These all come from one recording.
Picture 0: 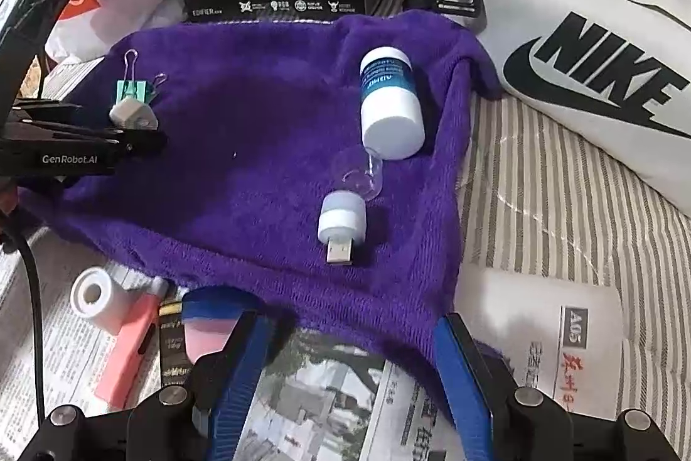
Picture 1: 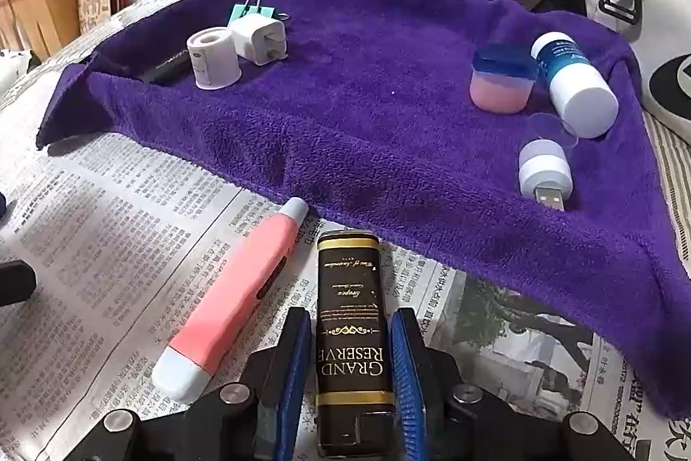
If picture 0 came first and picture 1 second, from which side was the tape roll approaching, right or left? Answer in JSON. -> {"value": "left"}
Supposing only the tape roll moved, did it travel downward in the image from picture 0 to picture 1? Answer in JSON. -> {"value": "no"}
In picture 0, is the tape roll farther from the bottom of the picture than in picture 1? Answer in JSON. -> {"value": "no"}
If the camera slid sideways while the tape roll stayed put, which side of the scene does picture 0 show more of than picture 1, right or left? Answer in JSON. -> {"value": "right"}
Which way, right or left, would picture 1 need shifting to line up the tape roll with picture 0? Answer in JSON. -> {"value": "left"}
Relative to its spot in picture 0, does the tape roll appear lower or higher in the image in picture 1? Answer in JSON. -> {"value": "higher"}
